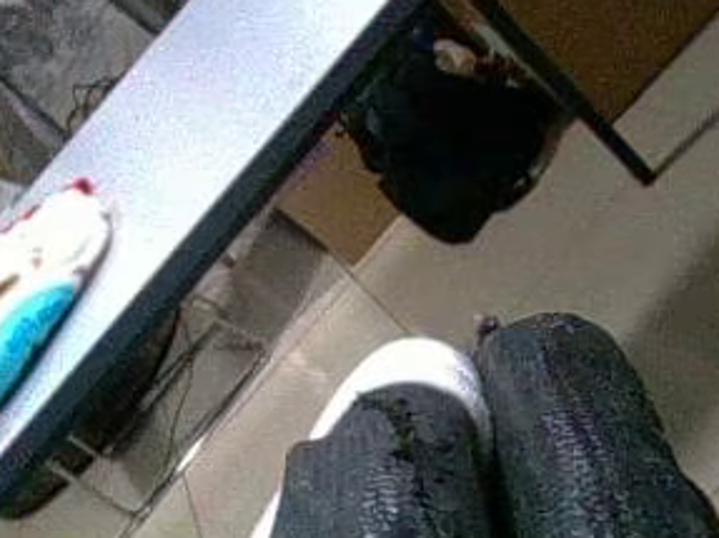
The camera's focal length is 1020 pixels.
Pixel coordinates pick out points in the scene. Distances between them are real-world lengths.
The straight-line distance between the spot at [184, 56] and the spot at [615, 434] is 96.7 cm.
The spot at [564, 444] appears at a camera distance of 7.3 cm.
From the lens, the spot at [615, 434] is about 7.3 cm away.
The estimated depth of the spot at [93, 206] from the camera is 76.5 cm.
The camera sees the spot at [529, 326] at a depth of 9.0 cm.
